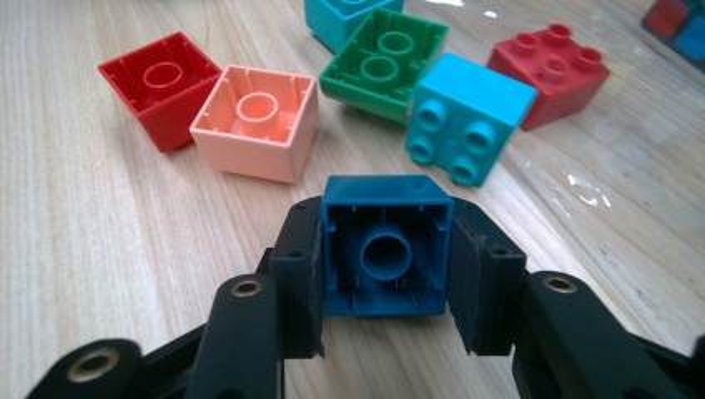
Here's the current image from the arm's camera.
Compute the depth of the green brick seen at 383,64 in camera coordinates. Measure in m. Answer in JSON.
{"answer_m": 0.129}

How wide is the light blue brick seen at 469,117, for grasping purposes (m)? Answer in JSON.
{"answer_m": 0.031}

Let me check the distance from the red brick seen at 158,98 to the salmon brick seen at 256,123. Measure in m. Answer in JSON.
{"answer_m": 0.040}

What distance separates the salmon brick seen at 256,123 from the camera (m)? Answer in JSON.
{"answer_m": 0.113}

